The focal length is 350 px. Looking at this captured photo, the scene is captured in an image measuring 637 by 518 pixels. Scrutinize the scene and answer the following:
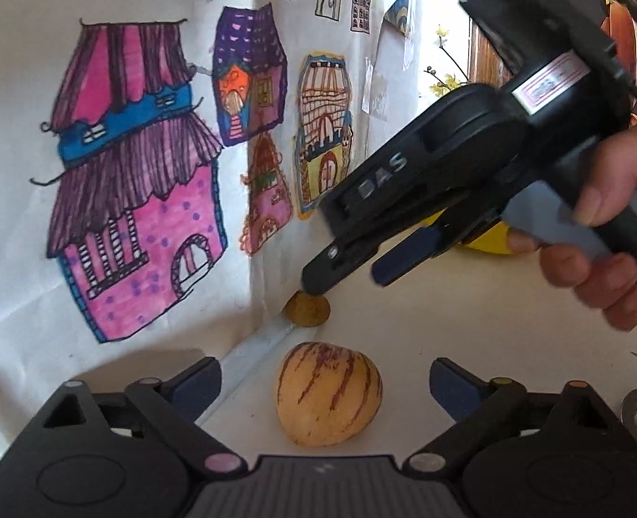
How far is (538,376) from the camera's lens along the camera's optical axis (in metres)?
0.194

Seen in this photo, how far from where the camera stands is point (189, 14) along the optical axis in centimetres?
9.6

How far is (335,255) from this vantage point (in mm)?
164

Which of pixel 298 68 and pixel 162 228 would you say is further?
pixel 298 68

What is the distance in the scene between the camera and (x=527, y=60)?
9.8 centimetres

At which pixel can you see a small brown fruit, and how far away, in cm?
(308,311), 22.6 cm

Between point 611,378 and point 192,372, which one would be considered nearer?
point 192,372

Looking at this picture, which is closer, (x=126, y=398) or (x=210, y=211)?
(x=126, y=398)

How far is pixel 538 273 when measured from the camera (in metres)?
0.316

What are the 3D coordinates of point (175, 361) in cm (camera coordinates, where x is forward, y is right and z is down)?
(13.1, -5.9, 4.1)

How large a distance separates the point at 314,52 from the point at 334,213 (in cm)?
11.4

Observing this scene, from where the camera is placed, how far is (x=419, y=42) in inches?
14.52

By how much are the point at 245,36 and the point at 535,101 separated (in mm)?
117

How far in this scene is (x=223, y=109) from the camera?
0.128m

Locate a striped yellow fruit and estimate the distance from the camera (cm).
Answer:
(329,402), 13.8 cm

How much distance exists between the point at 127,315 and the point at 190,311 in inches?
1.21

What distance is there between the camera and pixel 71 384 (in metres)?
0.081

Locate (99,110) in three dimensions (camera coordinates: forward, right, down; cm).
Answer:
(8.3, -6.6, -4.5)

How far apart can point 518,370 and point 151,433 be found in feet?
0.733
